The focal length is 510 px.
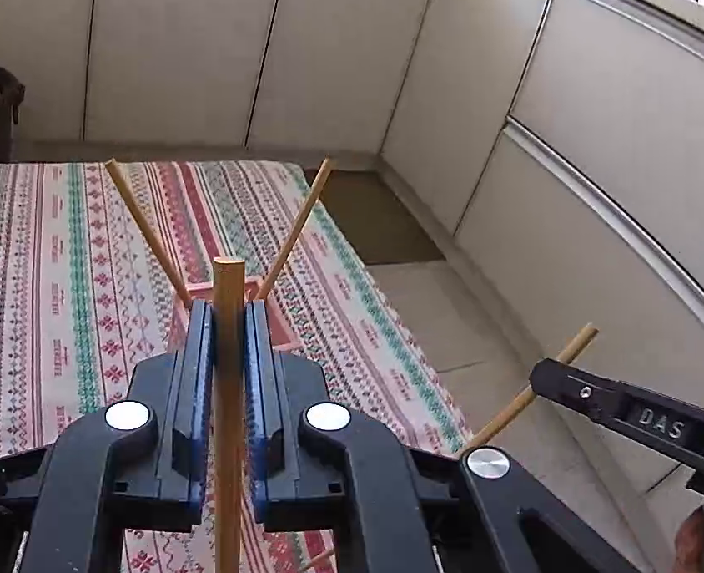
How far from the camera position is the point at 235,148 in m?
1.220

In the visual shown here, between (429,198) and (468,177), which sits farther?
(429,198)

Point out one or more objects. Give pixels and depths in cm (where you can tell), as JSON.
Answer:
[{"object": "pink lattice basket", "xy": [277, 320]}, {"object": "pale wooden chopstick", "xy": [228, 289], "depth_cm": 12.0}]

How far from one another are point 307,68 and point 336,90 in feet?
0.357

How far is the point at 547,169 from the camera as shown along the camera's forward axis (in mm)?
941

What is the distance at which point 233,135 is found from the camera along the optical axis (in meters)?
1.193

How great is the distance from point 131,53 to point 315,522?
110.2 centimetres

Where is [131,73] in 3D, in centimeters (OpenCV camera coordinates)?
(-46.6, -45.5, 96.2)

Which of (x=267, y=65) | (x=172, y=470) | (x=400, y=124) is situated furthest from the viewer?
(x=400, y=124)

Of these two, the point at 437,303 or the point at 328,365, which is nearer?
the point at 328,365

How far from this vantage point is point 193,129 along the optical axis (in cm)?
113.2

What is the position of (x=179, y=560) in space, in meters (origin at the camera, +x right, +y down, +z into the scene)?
(-0.106, 0.198, 0.312)

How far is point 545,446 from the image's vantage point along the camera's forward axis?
926 mm

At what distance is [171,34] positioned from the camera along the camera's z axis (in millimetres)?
943

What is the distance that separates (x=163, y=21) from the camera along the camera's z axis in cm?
91.4

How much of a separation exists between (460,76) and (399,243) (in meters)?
0.431

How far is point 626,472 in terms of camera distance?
0.810 metres

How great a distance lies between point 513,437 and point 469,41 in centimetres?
84.2
